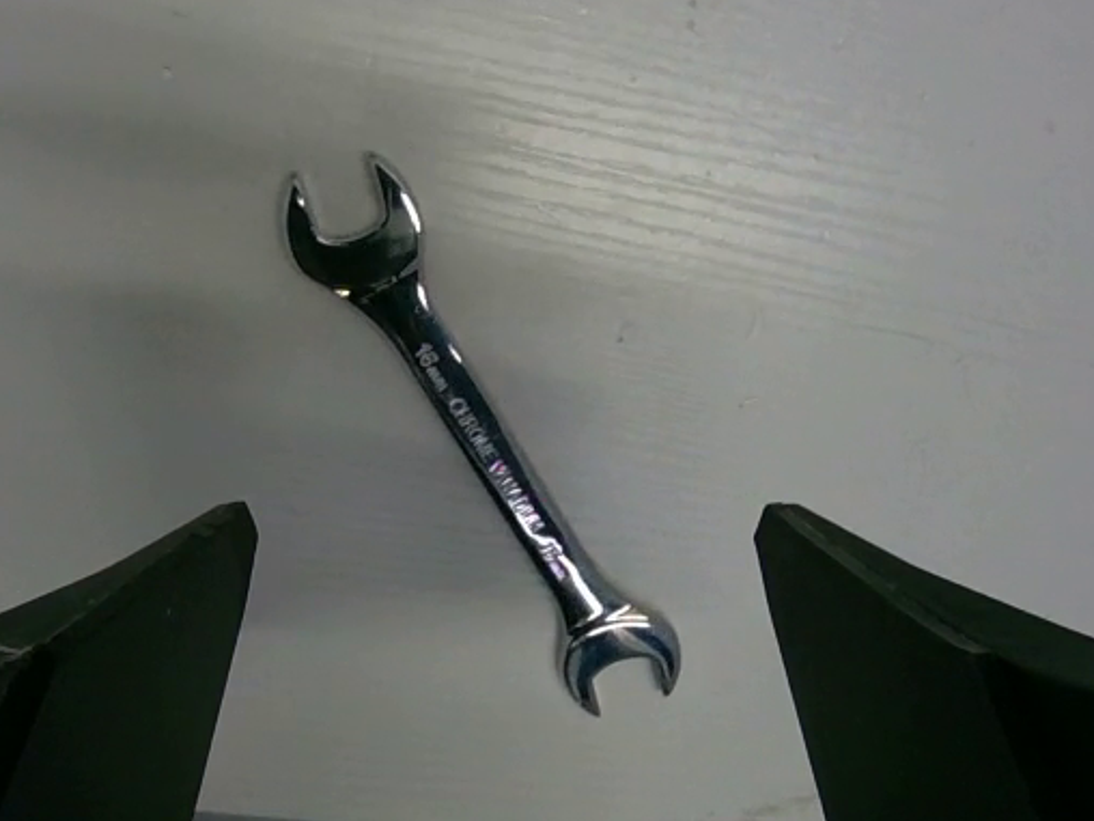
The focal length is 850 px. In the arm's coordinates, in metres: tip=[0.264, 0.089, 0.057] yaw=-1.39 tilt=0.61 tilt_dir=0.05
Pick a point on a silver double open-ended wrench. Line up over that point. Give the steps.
Silver double open-ended wrench: pixel (472, 429)
Spot straight below the gripper: (481, 419)
Error right in the picture ≈ -0.003 m
Error up in the picture ≈ -0.003 m
Picture right, in the arm's axes = (cos(yaw), sin(yaw)) = (cos(-1.39), sin(-1.39)) = (0.180, -0.984)
Picture up, in the arm's axes = (-sin(yaw), cos(yaw)) = (0.984, 0.180)
Move = error right × picture right + error up × picture up = -0.003 × (0.180, -0.984) + (-0.003) × (0.984, 0.180) = (-0.003, 0.002) m
New position = tip + move = (0.264, 0.089) + (-0.003, 0.002) = (0.261, 0.091) m
Length of the move = √((-0.003)² + 0.002²) = 0.004 m
Lined up before the move (within 0.02 m)? 0.004 < 0.02, so yes
